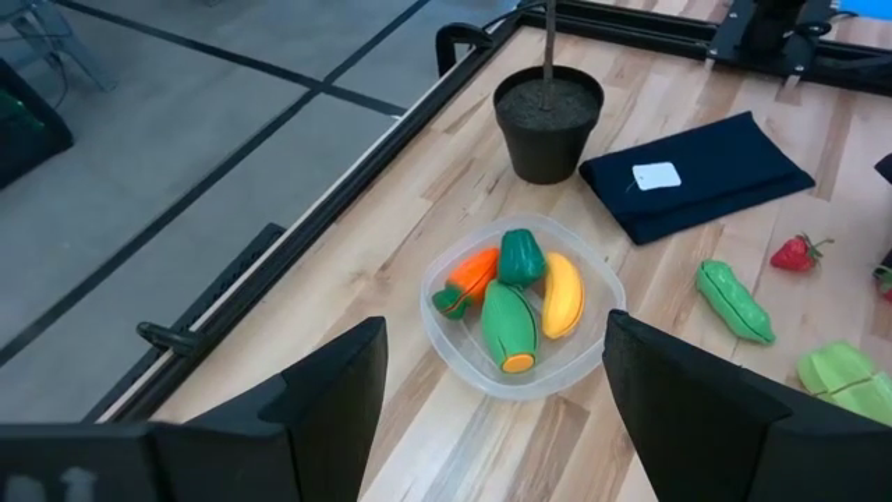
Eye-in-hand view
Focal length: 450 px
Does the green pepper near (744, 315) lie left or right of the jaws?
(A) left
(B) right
(B)
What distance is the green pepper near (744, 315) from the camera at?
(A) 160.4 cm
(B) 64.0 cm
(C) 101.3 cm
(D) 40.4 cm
(D)
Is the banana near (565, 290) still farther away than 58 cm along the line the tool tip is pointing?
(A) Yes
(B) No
(B)
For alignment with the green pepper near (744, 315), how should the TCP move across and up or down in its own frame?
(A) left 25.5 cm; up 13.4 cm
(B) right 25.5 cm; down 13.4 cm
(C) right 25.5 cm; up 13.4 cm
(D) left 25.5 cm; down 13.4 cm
(B)
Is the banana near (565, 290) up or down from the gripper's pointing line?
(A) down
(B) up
(A)
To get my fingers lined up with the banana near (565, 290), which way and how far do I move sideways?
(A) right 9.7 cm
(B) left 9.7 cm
(A)
